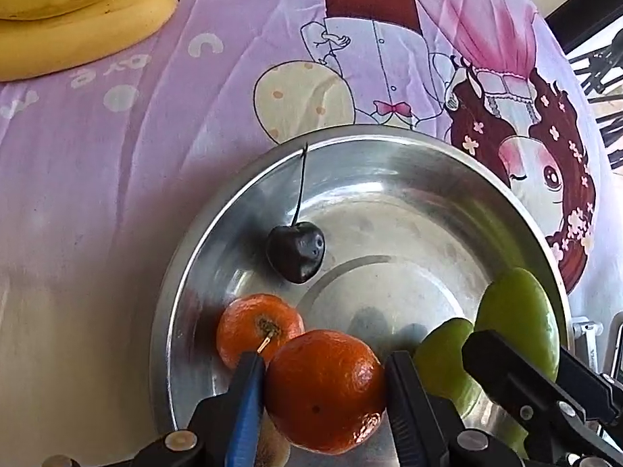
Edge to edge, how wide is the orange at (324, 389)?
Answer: About 3.4 cm
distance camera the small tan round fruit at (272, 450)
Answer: About 15.9 cm
